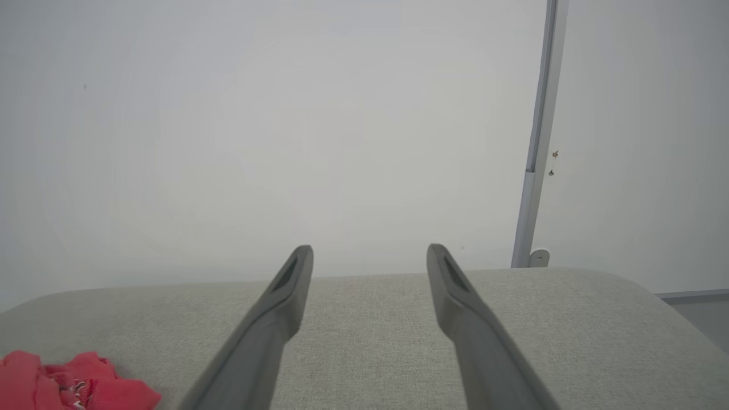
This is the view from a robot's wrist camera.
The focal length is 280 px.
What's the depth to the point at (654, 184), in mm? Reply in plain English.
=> About 604 millimetres from the camera.
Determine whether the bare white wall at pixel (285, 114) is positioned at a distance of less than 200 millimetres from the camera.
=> no
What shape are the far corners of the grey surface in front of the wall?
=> The far corners are rounded.
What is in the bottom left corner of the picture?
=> It is a crumpled piece of red fabric.
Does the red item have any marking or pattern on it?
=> Yes, it has a small white or pale marking on it.
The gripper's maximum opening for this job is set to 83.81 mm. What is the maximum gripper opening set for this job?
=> 83.81 mm
